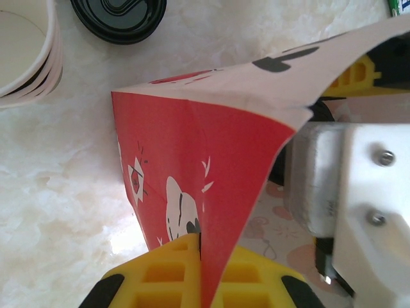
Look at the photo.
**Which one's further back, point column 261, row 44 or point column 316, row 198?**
Point column 261, row 44 is more distant.

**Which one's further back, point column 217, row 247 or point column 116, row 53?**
Point column 116, row 53 is more distant.

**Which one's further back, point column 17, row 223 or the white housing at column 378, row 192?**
Point column 17, row 223 is more distant.

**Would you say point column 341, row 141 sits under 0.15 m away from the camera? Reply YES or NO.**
YES.

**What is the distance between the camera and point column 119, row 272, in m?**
The depth is 0.066 m.

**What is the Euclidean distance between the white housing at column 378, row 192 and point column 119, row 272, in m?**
It comes to 0.083 m.

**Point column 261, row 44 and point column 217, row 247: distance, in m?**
roughly 0.334 m

